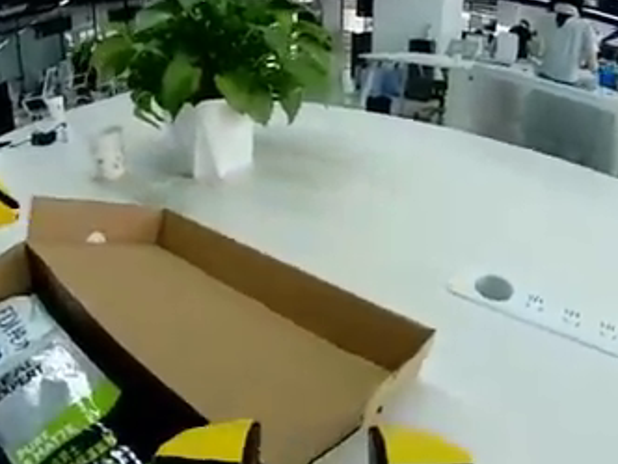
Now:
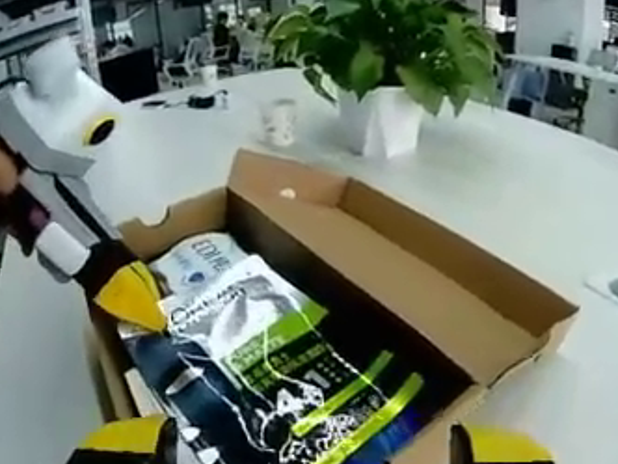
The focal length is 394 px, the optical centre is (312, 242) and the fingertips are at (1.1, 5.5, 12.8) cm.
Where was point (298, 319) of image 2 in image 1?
[87, 403]
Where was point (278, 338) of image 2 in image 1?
[68, 427]
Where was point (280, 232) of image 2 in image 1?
[69, 294]
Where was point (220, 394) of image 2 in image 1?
out of view
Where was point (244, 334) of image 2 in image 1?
[36, 423]
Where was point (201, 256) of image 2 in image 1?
[1, 327]
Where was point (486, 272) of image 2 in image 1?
[322, 305]
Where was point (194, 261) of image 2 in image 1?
out of view
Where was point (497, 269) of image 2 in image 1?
[334, 299]
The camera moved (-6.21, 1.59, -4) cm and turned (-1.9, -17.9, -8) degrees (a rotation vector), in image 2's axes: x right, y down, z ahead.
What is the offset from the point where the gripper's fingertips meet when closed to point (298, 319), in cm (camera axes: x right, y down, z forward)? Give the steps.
Match in image 1: (87, 403)
Lens distortion: too large to triangulate
Estimated depth ≈ 24.4 cm
Right of the camera = (x - centre x) · depth / focal length = (298 - 312) · 24.4 / 394 = -0.9 cm
Down from the camera = (y - centre y) · depth / focal length = (319 - 242) · 24.4 / 394 = 4.8 cm
From the fingertips = (right, down, depth) - fingertips = (-0.9, 4.8, 24.4) - (1.1, 5.5, 12.8) = (-2.0, -0.7, 11.6) cm
Between the fingers? no
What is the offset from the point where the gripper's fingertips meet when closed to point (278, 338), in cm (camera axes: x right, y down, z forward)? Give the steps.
Match in image 1: (68, 427)
Lens distortion: too large to triangulate
Estimated depth ≈ 23.0 cm
Right of the camera = (x - centre x) · depth / focal length = (278 - 312) · 23.0 / 394 = -2.0 cm
Down from the camera = (y - centre y) · depth / focal length = (338 - 242) · 23.0 / 394 = 5.6 cm
From the fingertips = (right, down, depth) - fingertips = (-2.0, 5.6, 23.0) - (1.1, 5.5, 12.8) = (-3.1, 0.1, 10.2) cm
Between the fingers? no
